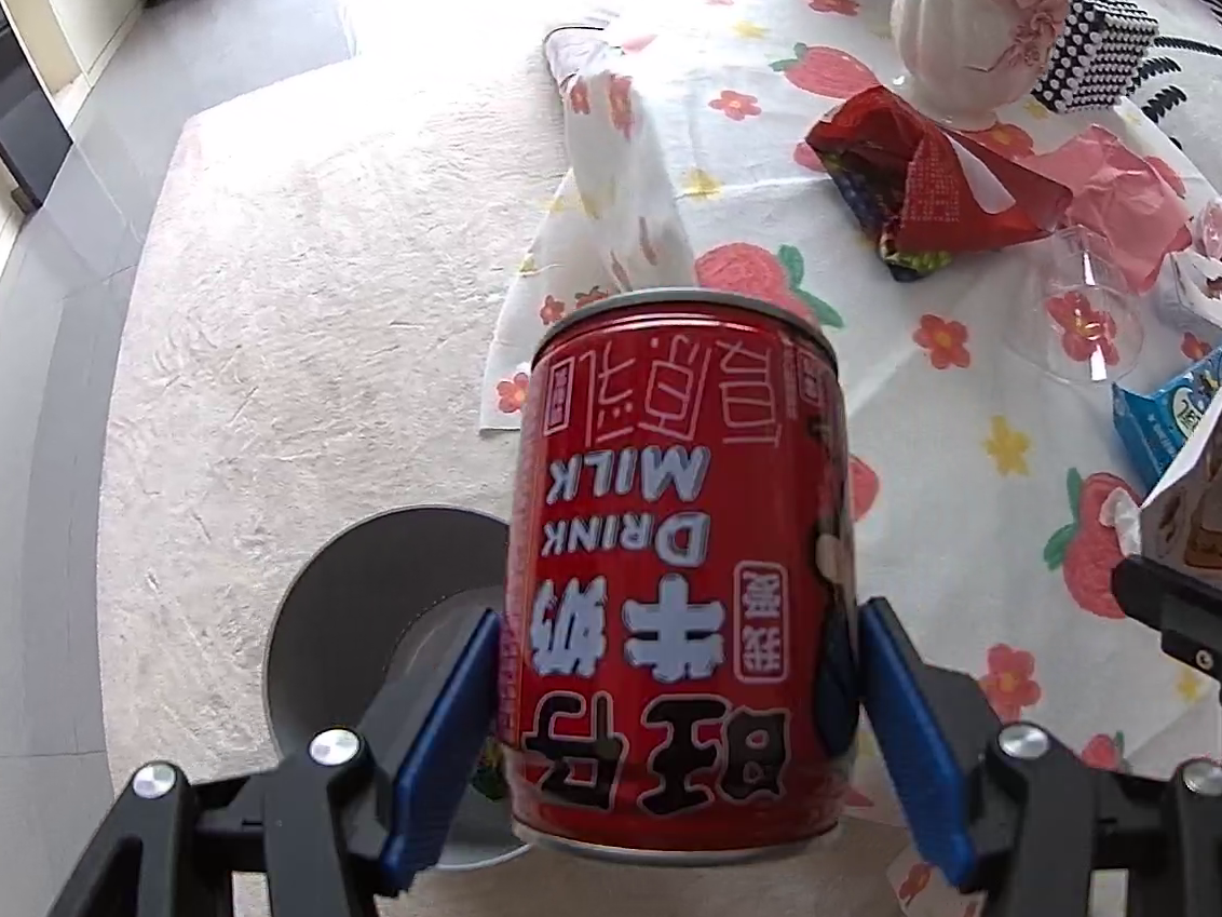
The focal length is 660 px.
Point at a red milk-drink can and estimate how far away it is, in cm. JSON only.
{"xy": [678, 617], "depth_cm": 8.8}
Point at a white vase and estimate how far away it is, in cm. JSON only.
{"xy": [978, 13], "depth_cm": 32.0}
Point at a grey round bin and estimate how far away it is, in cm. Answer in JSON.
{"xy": [384, 603], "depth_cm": 47.7}
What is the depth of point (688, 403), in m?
0.099
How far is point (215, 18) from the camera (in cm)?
123.3
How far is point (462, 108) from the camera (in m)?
0.978
